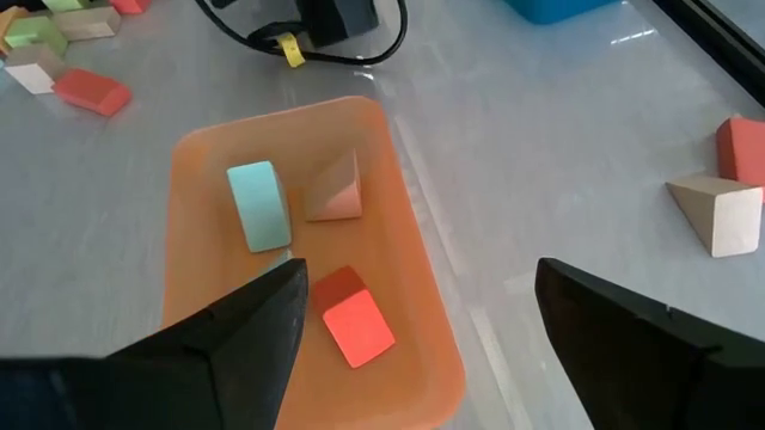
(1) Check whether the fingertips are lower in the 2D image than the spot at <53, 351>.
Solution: no
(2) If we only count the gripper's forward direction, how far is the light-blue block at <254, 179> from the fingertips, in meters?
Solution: ~0.144 m
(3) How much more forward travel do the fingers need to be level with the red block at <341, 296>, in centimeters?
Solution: ~9.1 cm
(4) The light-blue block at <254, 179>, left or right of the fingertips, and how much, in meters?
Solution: left: 0.093 m
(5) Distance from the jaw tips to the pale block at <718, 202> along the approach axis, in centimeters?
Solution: ~12.6 cm
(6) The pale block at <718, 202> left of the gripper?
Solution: no
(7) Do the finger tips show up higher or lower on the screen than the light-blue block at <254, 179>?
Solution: lower
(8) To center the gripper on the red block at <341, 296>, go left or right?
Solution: left
